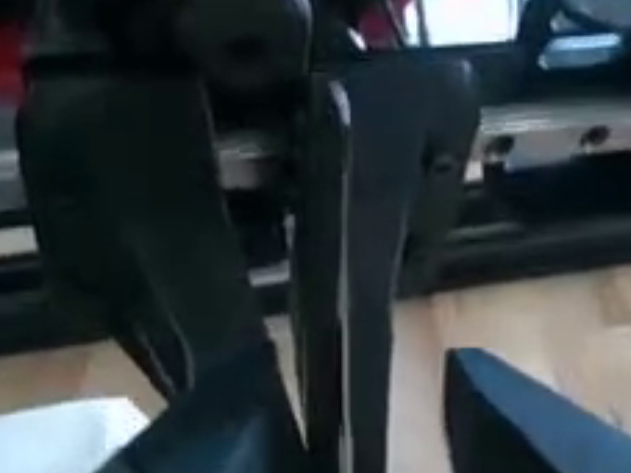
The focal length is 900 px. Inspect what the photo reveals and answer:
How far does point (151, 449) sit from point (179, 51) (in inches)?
3.30

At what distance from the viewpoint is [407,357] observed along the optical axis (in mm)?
414

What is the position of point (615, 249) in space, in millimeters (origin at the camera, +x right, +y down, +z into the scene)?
(146, 6, 444)

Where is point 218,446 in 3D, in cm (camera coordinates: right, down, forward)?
(-0.8, 1.7, 7.5)

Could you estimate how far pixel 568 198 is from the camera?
195 mm

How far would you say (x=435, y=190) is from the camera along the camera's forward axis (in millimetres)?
160

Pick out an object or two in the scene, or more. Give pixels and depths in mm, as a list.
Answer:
- knife [343,454]: 119 mm

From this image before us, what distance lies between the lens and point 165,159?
0.447 ft

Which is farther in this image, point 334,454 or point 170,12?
point 170,12

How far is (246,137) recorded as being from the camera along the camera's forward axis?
0.155 metres

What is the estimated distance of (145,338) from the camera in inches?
6.00

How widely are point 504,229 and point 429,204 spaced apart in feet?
1.013

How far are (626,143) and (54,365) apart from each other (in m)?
0.342

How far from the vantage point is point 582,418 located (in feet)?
0.276

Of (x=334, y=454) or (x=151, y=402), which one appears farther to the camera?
(x=151, y=402)

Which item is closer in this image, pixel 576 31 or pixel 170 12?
pixel 170 12

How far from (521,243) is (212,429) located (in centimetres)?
38.3

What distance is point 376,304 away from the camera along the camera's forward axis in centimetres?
13.2
